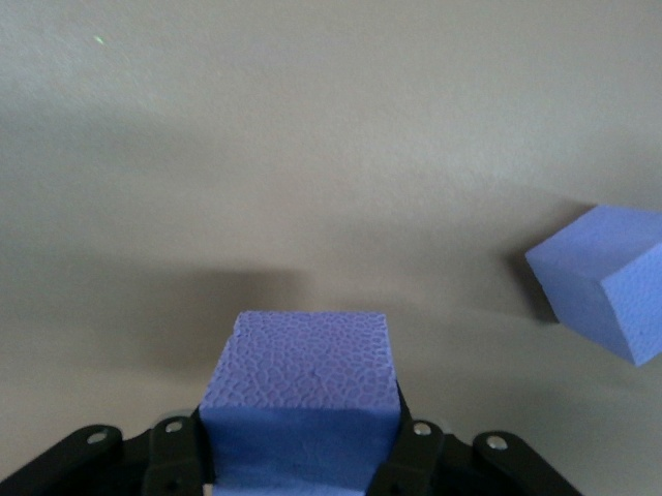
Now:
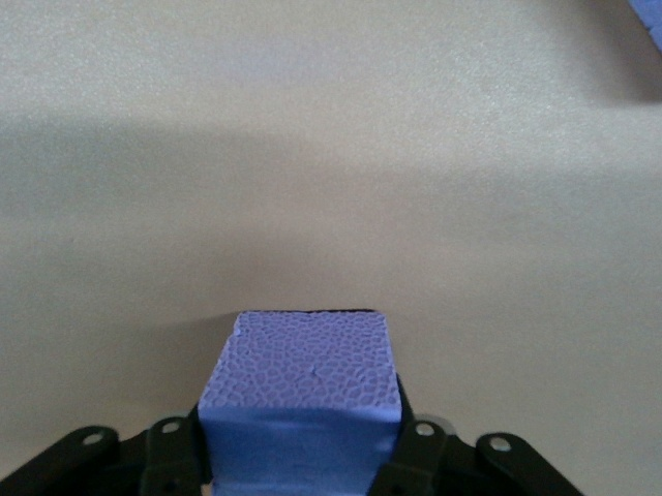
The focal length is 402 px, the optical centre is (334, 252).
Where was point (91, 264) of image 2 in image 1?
[198, 370]
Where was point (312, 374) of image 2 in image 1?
moved
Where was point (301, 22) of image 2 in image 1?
[360, 256]
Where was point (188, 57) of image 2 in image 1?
[292, 264]
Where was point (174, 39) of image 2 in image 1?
[286, 254]
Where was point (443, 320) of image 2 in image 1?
hidden
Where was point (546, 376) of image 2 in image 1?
hidden
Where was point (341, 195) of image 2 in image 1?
hidden
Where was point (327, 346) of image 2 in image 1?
moved
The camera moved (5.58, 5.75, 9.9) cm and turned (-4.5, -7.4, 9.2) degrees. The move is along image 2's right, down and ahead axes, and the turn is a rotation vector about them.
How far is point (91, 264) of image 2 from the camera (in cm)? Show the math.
Same point in image 1: (198, 370)
Lens distortion: small
Without the rotation = (198, 370) rotated by (4.5, 7.4, -9.2) degrees = (273, 348)
Disparity in x = 273 - 91 = 182 px
Pixels from centre = 273 - 334 = -61 px
Depth = (focal length · move right - pixels from centre · move ahead) / disparity = (402 · 5.58 - (-61) · 9.9) / 182 = (2243.16 - (-603.9)) / 182 = 2847.06 / 182 = 15.6 cm
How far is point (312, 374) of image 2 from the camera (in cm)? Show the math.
Same point in image 1: it moved, so can't triangulate
Depth by eye ≈ 12.8 cm
